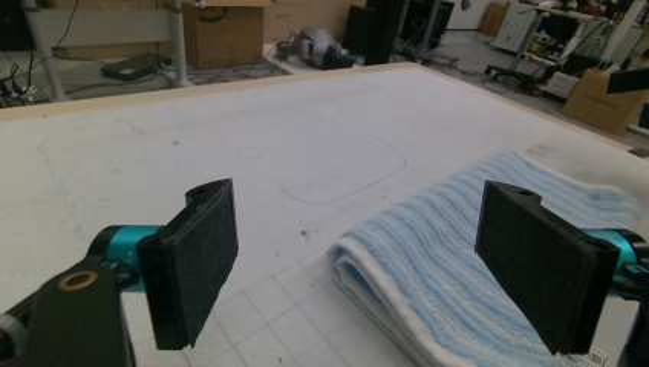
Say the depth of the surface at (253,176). It's roughly 27.7 cm from the lens.
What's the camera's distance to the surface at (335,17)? That's 310.2 cm.
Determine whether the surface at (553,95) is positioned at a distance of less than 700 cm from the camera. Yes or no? yes
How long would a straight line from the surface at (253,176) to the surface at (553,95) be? Estimated: 348.2 cm.
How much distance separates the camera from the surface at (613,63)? Close to 278.1 cm.
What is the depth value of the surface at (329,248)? Approximately 20.6 cm.
